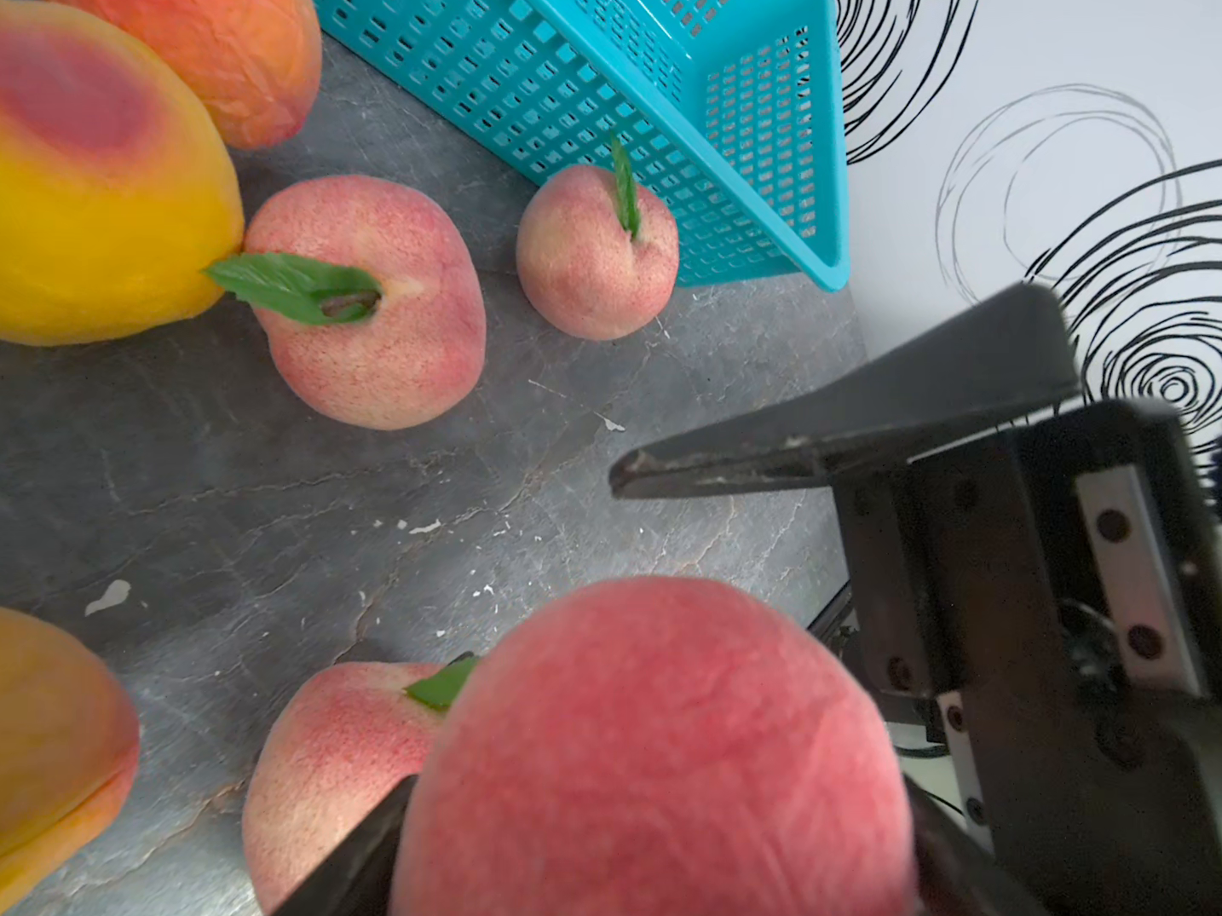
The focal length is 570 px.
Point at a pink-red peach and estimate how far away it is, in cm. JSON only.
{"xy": [657, 820], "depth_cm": 5.9}
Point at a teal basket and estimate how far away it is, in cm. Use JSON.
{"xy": [680, 54], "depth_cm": 44.2}
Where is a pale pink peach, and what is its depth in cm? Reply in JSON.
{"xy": [390, 370], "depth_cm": 18.1}
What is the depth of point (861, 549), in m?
0.146
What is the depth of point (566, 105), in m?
0.251
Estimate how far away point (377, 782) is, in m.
0.147
